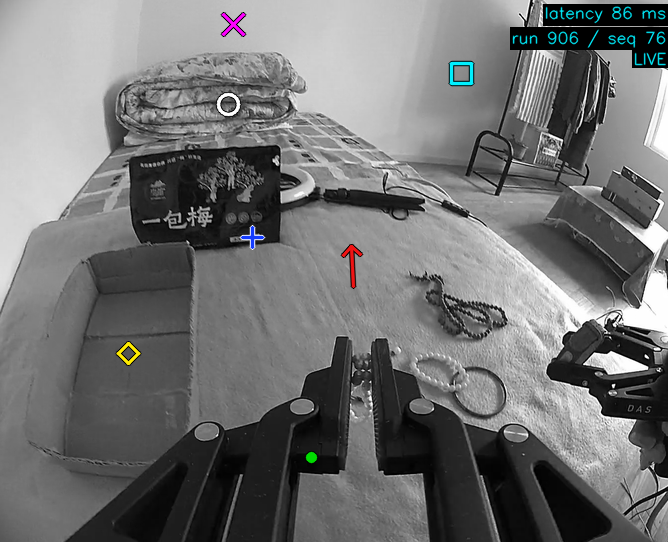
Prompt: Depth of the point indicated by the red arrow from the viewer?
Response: 19.4 inches

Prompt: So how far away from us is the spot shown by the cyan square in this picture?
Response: 65.8 inches

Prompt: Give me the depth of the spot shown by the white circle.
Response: 39.1 inches

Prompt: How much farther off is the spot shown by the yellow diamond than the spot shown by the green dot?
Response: 8.2 inches

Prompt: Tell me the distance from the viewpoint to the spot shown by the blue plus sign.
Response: 17.9 inches

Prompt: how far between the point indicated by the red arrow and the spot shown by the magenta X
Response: 56.8 inches

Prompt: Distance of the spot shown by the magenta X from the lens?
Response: 43.3 inches

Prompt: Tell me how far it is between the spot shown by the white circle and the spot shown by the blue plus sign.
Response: 32.9 inches

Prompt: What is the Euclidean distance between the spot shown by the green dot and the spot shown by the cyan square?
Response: 91.1 inches

